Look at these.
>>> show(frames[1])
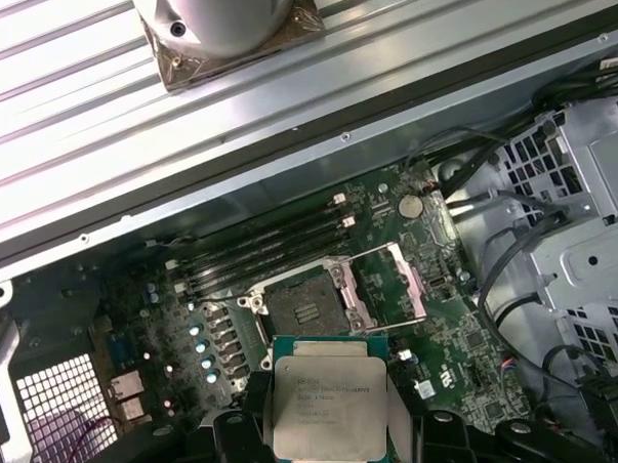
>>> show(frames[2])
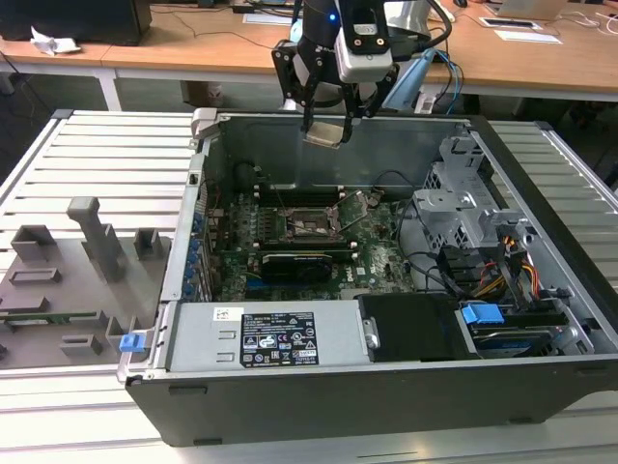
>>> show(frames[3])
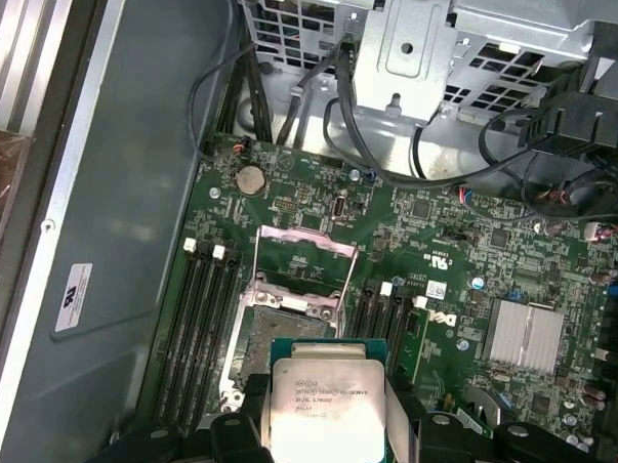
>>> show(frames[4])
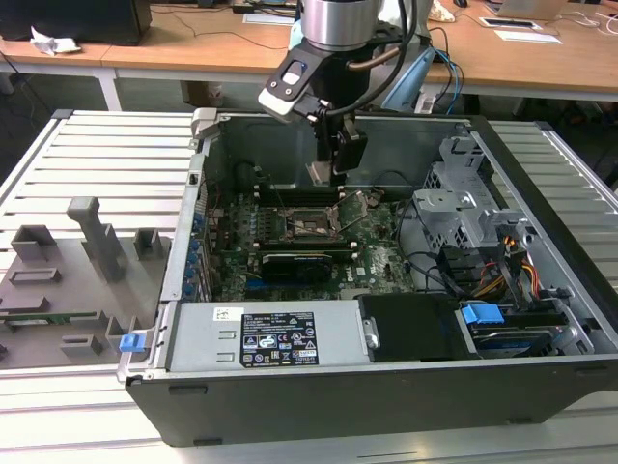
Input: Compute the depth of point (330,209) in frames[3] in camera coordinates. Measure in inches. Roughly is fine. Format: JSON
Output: {"answer_in": 11}
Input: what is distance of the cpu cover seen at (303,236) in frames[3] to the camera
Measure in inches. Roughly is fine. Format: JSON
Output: {"answer_in": 11}
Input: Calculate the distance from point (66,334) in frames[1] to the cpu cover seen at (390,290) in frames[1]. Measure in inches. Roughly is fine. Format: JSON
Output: {"answer_in": 9}
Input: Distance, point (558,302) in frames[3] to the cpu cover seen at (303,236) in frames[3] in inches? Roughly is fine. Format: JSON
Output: {"answer_in": 7}
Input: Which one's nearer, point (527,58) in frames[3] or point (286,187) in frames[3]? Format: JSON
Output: {"answer": "point (527,58) in frames[3]"}
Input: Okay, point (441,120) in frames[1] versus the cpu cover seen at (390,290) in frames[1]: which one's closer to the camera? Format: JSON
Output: {"answer": "point (441,120) in frames[1]"}
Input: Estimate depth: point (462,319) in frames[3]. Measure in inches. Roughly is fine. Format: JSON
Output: {"answer_in": 11}
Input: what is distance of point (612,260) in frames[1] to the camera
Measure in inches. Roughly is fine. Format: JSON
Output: {"answer_in": 10}
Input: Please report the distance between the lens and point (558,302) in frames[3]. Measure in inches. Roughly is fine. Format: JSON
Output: {"answer_in": 11}
